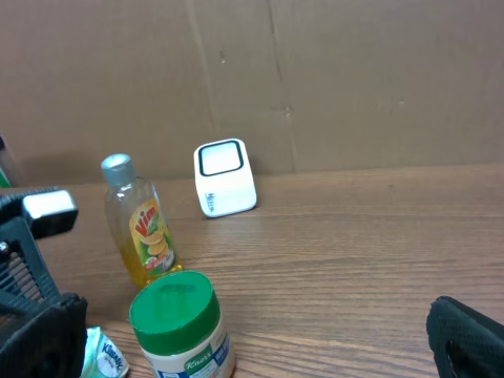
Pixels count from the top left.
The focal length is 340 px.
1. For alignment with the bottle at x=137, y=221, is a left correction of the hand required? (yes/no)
Yes
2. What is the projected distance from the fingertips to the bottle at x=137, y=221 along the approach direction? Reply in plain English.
It's 24.6 cm.
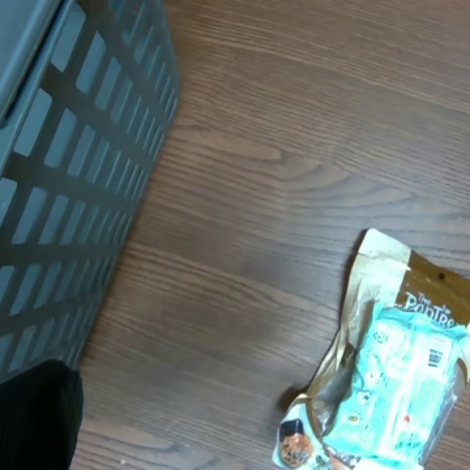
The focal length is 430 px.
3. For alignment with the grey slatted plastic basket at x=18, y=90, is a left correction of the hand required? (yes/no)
Yes
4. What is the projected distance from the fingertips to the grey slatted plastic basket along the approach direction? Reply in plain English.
It's 7.6 cm.
